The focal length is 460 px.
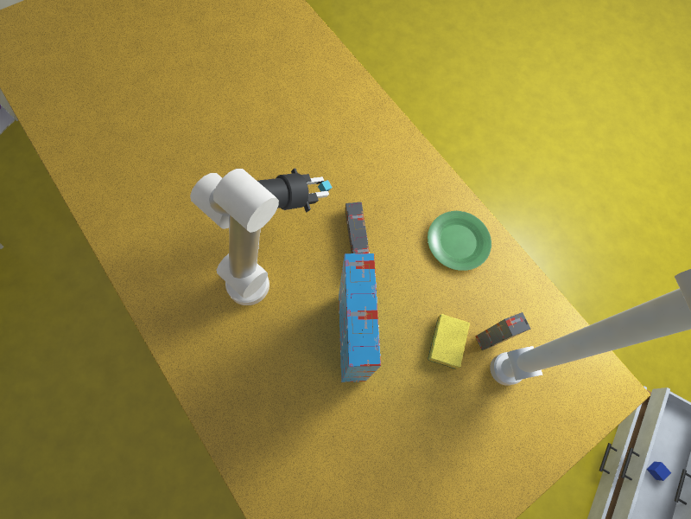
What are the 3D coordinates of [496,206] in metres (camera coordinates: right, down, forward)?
(0.678, -0.239, 2.068)

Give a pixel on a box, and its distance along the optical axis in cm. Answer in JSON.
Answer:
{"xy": [503, 331], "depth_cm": 99.1}

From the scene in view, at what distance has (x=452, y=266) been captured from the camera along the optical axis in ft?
3.921

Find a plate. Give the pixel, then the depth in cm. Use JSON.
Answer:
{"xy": [459, 240], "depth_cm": 123.3}

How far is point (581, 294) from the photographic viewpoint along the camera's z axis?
194.5 cm

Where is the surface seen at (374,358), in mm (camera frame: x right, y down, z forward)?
(52, 177, 821)

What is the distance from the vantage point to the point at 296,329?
113.3cm

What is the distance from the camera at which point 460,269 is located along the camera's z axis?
3.916 feet

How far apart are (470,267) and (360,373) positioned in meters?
0.453

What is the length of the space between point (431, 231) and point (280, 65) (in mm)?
696

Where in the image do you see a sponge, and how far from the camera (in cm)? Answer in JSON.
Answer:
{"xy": [448, 342], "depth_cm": 111.1}

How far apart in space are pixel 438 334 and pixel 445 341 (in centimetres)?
2.3

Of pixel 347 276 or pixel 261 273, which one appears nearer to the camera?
pixel 347 276

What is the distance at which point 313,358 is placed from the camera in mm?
1110

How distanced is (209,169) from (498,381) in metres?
0.932

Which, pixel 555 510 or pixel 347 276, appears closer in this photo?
pixel 347 276

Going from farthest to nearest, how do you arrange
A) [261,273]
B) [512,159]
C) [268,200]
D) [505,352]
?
[512,159] → [505,352] → [261,273] → [268,200]

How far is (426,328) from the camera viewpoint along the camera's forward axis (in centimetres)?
115.0

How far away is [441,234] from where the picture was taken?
4.055ft

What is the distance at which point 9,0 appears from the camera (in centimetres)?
180.0
